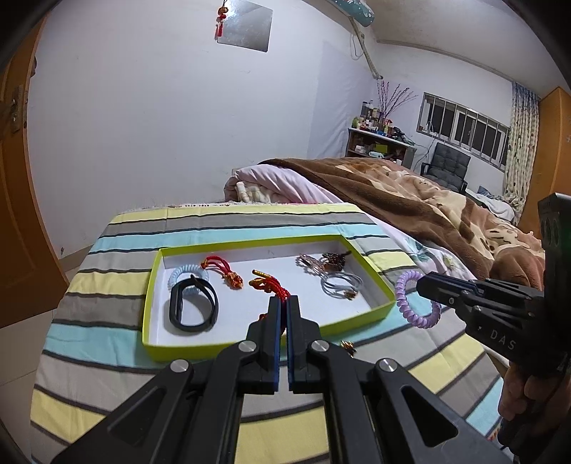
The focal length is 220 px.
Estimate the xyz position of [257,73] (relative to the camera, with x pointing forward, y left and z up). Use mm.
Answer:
(1123, 161, 1144)

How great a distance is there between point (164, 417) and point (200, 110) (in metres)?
1.384

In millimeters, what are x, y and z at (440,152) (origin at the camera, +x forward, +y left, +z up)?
(1743, -1712, 1003)

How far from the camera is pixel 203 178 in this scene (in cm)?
131.0

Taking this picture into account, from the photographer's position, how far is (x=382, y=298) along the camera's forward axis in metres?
0.259

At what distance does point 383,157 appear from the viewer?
6.768 ft

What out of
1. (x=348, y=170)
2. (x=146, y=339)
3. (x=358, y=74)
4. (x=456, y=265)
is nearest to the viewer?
(x=146, y=339)

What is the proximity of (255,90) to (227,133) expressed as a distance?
37.1 centimetres

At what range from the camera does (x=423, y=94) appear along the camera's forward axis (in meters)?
1.643

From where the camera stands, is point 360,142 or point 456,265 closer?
point 456,265

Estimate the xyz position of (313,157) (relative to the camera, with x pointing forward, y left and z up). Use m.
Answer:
(1.961, -0.309, 0.833)

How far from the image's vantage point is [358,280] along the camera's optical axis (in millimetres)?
294

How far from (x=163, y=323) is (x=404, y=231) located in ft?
2.078

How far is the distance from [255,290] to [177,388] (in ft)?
0.720

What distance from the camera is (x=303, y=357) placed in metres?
0.072

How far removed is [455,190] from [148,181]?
2.546 metres

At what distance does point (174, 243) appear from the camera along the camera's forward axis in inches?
12.99

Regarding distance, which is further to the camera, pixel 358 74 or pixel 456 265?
pixel 358 74

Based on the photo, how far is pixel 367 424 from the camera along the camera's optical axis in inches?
1.50

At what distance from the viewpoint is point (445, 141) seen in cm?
170.8

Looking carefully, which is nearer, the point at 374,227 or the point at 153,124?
the point at 374,227

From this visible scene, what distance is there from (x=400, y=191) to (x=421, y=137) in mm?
1784

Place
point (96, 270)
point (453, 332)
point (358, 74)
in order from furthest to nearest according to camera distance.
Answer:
point (358, 74)
point (96, 270)
point (453, 332)
